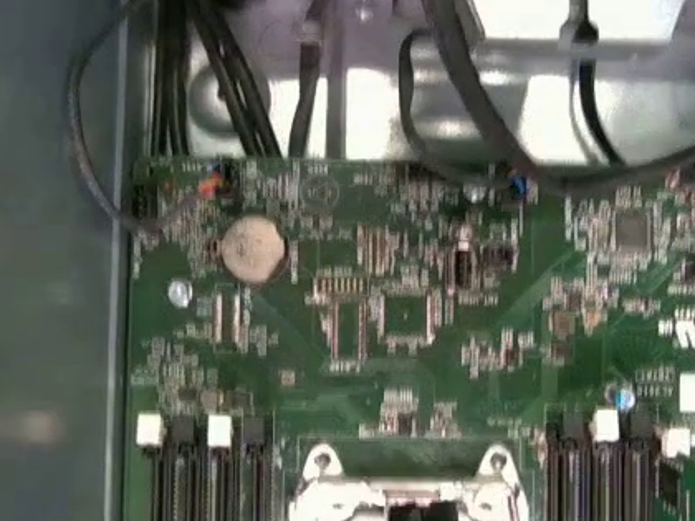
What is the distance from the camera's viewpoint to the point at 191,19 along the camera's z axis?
0.23 meters

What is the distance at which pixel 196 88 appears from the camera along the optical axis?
0.766 ft

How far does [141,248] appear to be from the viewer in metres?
0.21

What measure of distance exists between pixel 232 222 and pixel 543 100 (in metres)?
0.12

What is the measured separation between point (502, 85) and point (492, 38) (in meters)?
0.10

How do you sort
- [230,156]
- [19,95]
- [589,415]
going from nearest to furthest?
[19,95] → [589,415] → [230,156]

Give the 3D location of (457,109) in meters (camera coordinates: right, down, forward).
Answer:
(0.039, -0.053, 0.228)

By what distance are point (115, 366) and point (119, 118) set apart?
0.08 m

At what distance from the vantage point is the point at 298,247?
21.4cm

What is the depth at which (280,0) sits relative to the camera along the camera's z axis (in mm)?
235

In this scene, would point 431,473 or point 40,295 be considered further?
point 431,473

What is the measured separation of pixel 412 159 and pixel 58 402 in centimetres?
13.3

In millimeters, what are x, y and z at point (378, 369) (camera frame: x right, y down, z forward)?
(10, 35, 212)

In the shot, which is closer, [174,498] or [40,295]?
[40,295]

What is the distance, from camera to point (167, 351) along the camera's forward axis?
213mm

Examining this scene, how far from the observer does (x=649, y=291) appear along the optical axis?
0.21 metres

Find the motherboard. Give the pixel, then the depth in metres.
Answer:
[402,320], 0.212 metres

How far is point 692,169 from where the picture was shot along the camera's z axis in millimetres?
212
